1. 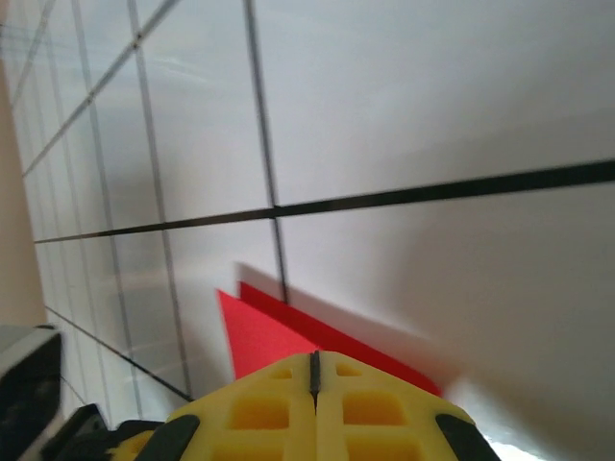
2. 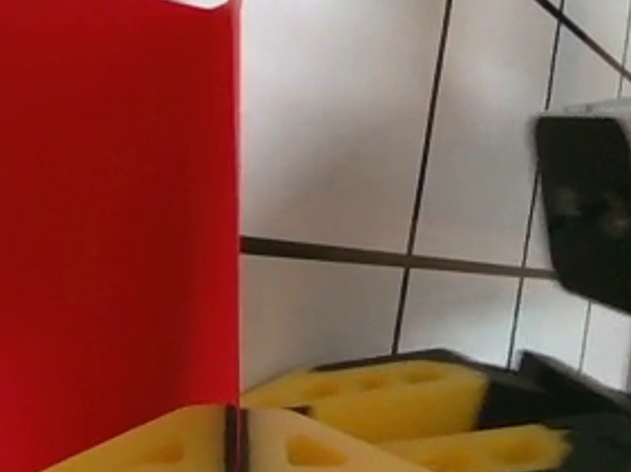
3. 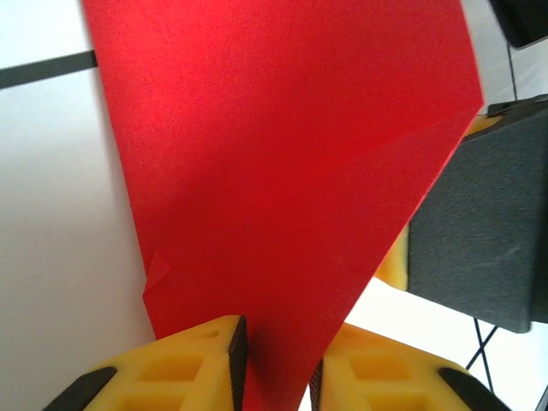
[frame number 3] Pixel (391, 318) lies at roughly 15.3cm from the camera.
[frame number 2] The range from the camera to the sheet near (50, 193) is 13.7cm.
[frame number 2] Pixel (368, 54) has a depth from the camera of 22.8cm.
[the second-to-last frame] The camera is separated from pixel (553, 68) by 35.0cm.
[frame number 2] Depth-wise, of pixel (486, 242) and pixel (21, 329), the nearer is pixel (21, 329).
